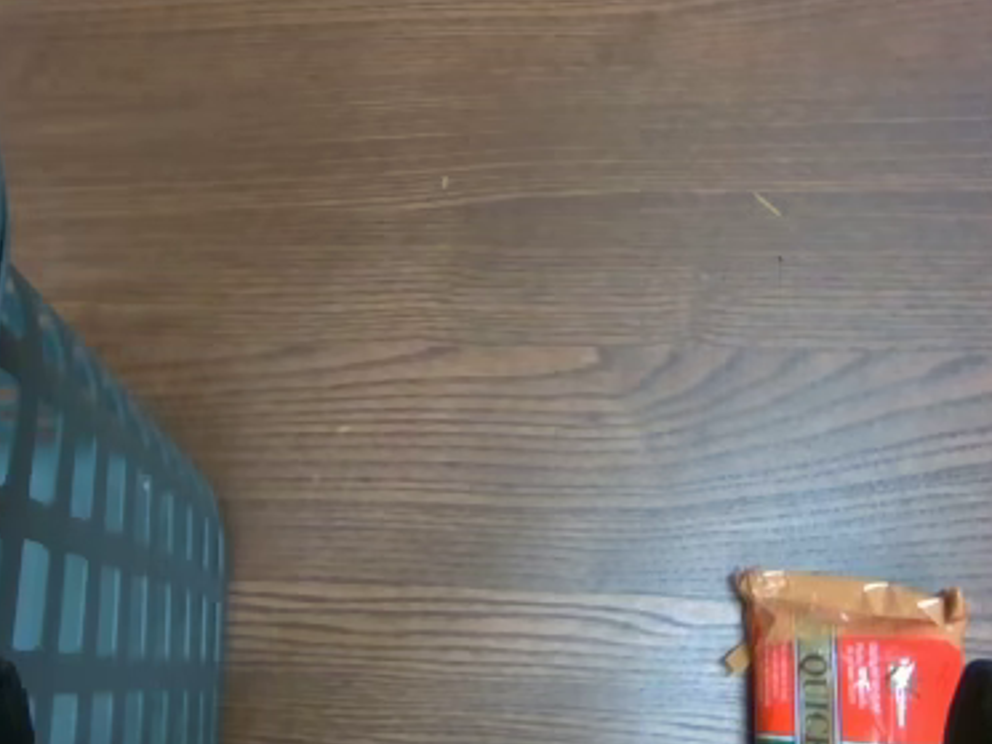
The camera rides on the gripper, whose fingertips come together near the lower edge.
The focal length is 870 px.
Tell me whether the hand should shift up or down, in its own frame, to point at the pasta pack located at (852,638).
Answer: down
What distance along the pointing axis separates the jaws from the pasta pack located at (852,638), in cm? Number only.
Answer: 20.8
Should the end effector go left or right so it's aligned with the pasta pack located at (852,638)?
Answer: right
